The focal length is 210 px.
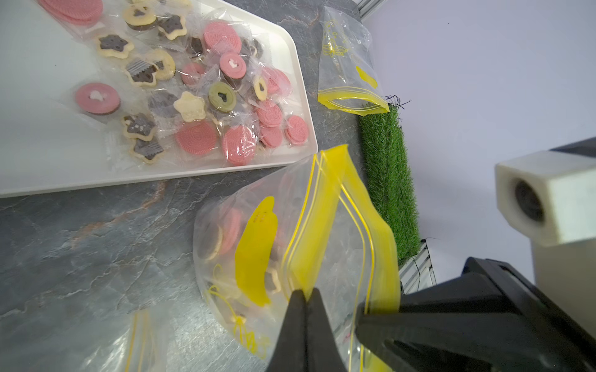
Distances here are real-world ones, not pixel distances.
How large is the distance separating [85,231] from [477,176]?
75.2 cm

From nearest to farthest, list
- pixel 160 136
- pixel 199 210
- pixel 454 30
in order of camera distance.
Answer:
1. pixel 160 136
2. pixel 199 210
3. pixel 454 30

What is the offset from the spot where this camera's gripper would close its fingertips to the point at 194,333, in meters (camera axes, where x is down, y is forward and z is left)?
(0.099, 0.127, 0.113)

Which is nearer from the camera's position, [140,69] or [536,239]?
[536,239]

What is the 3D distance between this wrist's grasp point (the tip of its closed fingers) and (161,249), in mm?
189

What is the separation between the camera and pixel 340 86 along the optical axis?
418mm

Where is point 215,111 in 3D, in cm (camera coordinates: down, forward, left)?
(-7.7, 23.9, 9.6)

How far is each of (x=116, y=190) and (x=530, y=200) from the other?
11.67 inches

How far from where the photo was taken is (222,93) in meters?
0.237

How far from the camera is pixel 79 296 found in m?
0.175

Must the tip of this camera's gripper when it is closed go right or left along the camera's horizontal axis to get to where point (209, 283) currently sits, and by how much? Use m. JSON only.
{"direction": "left", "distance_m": 0.096}

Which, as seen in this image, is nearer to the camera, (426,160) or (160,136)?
(160,136)

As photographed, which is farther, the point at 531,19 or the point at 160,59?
the point at 531,19

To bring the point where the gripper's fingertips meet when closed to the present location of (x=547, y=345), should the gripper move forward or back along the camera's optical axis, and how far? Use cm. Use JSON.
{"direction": "back", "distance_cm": 2.1}

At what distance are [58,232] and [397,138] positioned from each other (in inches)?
21.26

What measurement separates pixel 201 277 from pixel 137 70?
20.7 centimetres

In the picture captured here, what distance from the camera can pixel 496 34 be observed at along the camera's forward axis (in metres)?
0.486

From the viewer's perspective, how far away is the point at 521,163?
87 millimetres

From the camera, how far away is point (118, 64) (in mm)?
201

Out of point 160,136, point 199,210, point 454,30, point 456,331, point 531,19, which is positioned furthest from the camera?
point 454,30

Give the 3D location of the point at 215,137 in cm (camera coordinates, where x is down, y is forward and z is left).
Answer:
(-5.2, 24.8, 10.0)

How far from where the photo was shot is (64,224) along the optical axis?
17.6 cm

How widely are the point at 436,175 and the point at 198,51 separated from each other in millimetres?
649

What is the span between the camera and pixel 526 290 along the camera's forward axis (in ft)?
0.322

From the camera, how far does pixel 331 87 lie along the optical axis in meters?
0.422

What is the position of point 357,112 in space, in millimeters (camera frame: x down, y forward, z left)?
(-147, 465, -127)

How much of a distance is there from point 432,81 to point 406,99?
3.00 inches
